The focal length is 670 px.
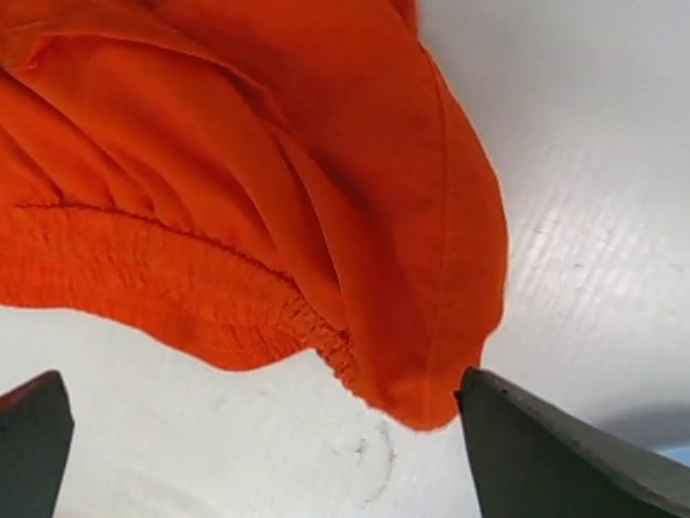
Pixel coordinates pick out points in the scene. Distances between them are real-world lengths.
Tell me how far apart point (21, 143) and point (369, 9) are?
6.10 inches

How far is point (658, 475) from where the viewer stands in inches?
3.54

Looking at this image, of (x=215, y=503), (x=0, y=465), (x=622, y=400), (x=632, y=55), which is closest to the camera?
(x=0, y=465)

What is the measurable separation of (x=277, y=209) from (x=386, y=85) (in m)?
0.063

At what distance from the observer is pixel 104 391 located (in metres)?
0.358

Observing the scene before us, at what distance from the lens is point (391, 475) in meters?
0.344

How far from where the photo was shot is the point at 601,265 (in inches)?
12.17

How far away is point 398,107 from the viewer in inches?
10.47

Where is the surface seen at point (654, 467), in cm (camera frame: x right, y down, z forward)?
(4.2, 2.8, 9.4)

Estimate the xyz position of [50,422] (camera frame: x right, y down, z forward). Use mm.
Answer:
(-60, 33, 129)

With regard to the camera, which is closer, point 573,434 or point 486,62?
point 573,434

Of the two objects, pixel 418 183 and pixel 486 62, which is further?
pixel 486 62

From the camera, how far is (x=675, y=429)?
31.9cm

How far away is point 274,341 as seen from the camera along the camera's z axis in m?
0.303

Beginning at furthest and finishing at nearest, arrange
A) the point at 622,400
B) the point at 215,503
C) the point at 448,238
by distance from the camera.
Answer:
the point at 215,503 > the point at 622,400 > the point at 448,238

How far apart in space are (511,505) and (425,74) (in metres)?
0.184

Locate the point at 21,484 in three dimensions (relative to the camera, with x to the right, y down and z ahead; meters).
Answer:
(-0.058, 0.040, 0.112)

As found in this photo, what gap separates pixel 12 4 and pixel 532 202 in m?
0.234

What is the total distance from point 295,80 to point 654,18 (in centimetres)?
14.6

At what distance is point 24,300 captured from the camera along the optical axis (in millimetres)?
328

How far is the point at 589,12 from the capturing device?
0.291 m

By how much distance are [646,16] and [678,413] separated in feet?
0.566

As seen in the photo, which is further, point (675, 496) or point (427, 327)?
point (427, 327)
